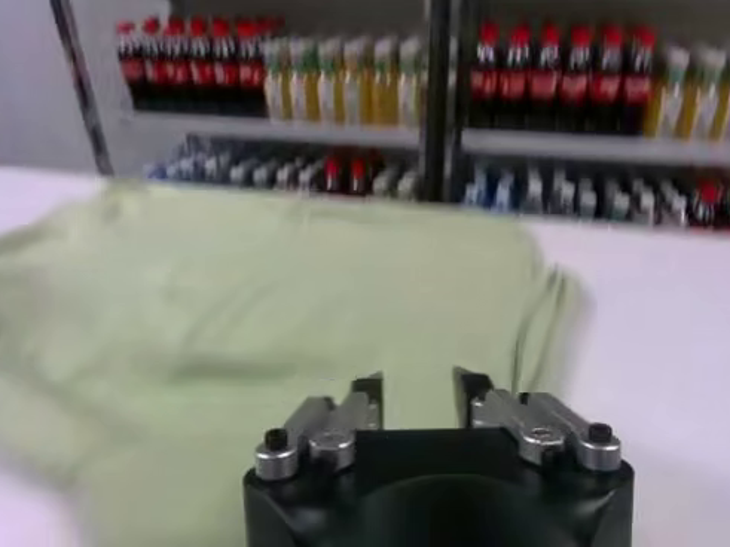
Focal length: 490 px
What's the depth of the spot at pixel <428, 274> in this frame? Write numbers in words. eighteen inches
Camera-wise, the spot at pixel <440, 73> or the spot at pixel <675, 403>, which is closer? the spot at pixel <675, 403>
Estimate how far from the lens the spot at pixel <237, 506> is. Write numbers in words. ten inches
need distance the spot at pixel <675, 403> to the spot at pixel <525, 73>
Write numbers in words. forty inches
